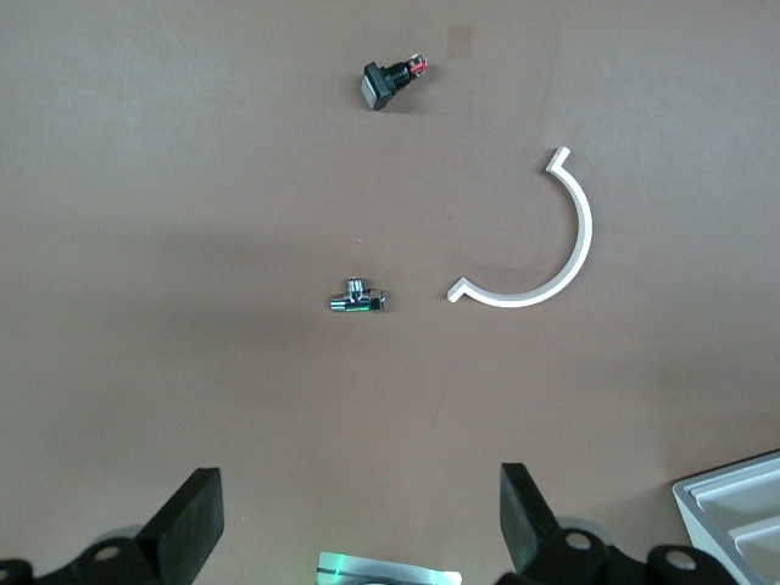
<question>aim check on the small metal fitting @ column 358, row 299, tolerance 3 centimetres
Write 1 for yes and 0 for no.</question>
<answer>0</answer>
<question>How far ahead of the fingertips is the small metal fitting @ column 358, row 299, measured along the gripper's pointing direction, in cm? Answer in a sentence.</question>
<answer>Along the tool axis, the small metal fitting @ column 358, row 299 sits beyond the tool tip by 36.7 centimetres.</answer>
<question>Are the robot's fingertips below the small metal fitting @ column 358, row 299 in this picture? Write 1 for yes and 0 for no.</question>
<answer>1.</answer>
